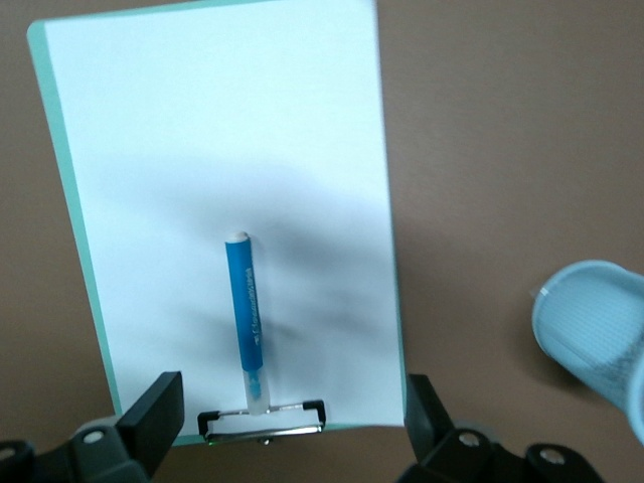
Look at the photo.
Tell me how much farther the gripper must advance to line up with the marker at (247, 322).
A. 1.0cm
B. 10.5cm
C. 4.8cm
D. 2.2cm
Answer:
B.
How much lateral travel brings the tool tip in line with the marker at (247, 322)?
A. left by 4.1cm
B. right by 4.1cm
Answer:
A.
